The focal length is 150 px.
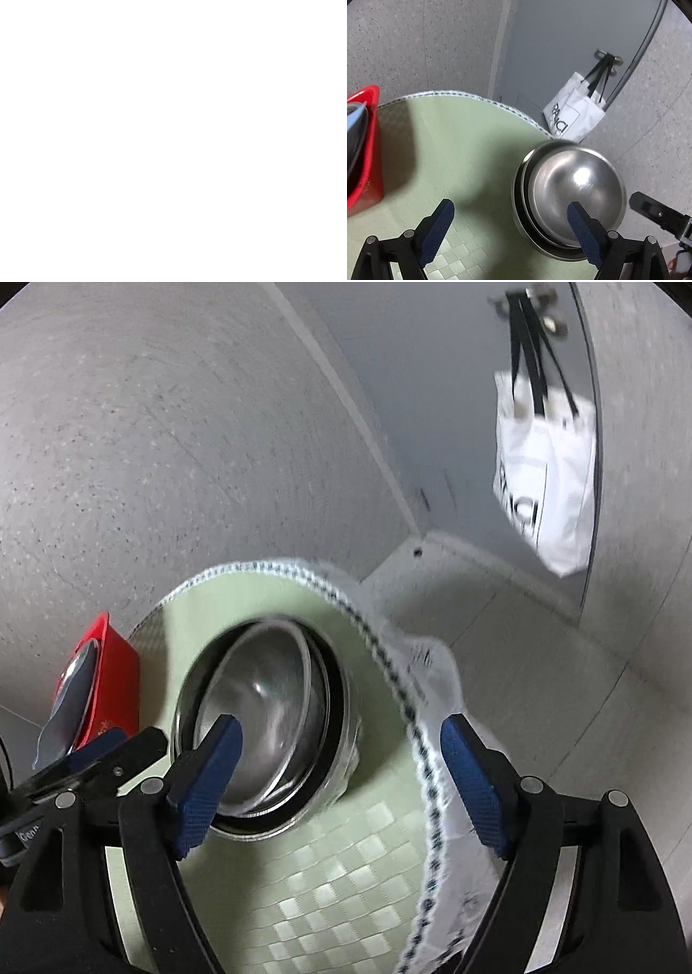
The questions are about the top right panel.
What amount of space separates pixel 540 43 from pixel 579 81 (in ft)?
0.90

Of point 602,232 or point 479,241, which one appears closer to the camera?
point 602,232

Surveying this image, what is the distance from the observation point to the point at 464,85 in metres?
0.87

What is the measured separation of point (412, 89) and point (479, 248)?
0.80 m

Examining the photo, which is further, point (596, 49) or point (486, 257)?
point (596, 49)

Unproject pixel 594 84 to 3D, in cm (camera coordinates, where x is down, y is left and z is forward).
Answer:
(-23.8, -31.5, 55.6)

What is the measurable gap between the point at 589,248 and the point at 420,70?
0.84m

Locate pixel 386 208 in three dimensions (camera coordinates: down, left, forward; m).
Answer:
(0.072, 0.150, 0.111)

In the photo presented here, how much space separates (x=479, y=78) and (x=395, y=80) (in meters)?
0.54

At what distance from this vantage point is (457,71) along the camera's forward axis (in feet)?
2.47

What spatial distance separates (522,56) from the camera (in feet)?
2.54

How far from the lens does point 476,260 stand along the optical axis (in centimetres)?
10.9

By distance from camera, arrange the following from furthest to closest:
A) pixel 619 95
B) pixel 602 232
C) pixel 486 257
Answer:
pixel 619 95 → pixel 486 257 → pixel 602 232

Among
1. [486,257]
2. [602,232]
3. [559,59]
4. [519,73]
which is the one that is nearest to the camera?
[602,232]

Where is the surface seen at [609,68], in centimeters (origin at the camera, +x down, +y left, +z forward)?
(-28.6, -34.7, 47.1)

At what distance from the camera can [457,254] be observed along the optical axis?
107mm

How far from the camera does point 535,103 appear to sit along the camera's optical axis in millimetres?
891

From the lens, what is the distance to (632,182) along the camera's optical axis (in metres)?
0.51

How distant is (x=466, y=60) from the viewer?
2.447 feet

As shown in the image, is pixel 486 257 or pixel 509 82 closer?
pixel 486 257

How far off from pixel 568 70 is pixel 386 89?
2.800 ft

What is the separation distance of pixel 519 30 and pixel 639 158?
0.83 meters

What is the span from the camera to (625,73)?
42.2cm
